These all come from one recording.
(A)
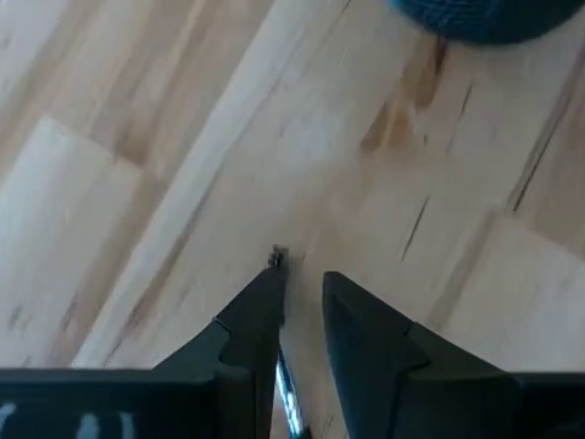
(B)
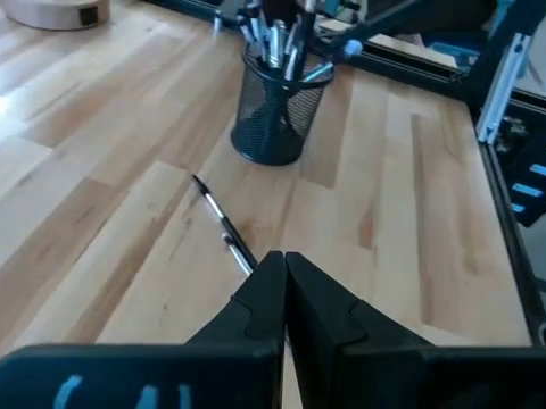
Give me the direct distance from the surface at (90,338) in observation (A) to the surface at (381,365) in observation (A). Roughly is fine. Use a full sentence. A straight line from the surface at (90,338) in observation (A) to the surface at (381,365) in observation (A) would be 3 inches long.
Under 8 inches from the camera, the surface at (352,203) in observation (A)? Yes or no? Yes
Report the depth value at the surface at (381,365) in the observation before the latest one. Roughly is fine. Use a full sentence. The camera is separated from the surface at (381,365) in the observation before the latest one by 3 inches.
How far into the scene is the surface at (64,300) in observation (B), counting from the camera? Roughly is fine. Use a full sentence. In camera coordinates, the surface at (64,300) in observation (B) has a depth of 10 inches.
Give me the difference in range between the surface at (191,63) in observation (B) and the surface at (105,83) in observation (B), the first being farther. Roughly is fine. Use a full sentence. From the viewpoint, the surface at (191,63) in observation (B) is farther than the surface at (105,83) in observation (B) by approximately 3 inches.
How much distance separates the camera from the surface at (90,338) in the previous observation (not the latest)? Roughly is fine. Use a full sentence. Along the camera's viewing axis, the surface at (90,338) in the previous observation (not the latest) is 4 inches out.
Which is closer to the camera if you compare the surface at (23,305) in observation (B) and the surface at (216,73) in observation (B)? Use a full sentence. The nearer to the camera, of the surface at (23,305) in observation (B) and the surface at (216,73) in observation (B), is the surface at (23,305) in observation (B).
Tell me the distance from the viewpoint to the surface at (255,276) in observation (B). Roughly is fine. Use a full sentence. The surface at (255,276) in observation (B) has a depth from the camera of 3 inches.
